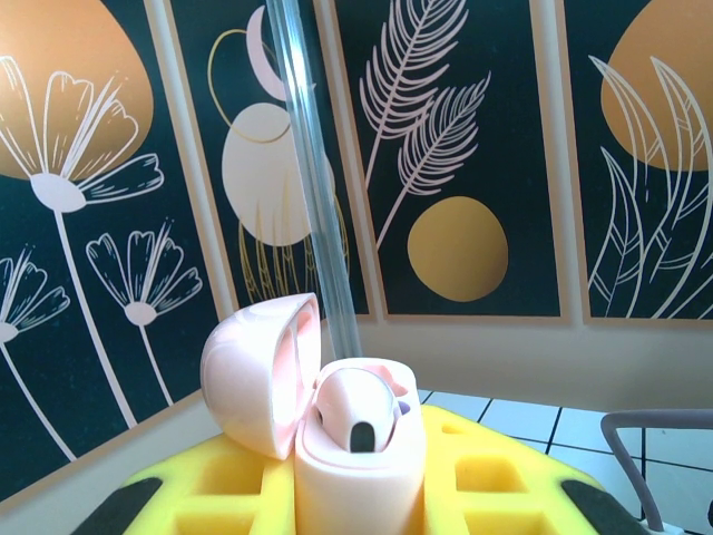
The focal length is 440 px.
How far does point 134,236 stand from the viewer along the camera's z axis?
1.855ft

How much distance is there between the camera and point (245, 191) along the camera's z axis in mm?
724

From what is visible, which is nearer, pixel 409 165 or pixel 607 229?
pixel 607 229

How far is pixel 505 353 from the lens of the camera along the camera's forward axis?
73.8cm

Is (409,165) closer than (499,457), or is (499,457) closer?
(499,457)

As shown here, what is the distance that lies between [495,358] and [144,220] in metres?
0.586

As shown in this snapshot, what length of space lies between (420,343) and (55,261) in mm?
588

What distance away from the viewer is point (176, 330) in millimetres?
609

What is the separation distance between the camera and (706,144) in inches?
20.91

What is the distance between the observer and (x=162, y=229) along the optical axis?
0.598 meters

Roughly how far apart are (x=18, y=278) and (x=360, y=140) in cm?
54.8

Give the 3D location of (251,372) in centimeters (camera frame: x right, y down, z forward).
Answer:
(-1.6, 1.6, 7.0)

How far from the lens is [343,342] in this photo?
0.900 metres

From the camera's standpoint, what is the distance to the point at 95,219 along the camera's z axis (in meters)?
0.526

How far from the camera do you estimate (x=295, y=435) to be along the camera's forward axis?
0.242ft

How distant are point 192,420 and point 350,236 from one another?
0.426 m

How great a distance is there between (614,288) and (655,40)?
32.0cm

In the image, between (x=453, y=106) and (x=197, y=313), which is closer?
(x=197, y=313)

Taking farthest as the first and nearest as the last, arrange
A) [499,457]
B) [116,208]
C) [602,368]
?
[602,368]
[116,208]
[499,457]

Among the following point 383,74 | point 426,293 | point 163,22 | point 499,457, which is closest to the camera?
point 499,457

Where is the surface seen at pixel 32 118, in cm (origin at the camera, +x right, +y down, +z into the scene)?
(-35.2, -16.5, 47.7)

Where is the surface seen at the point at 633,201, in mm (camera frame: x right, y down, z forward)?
(376, -93, 588)

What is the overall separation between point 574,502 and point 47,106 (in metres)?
0.609
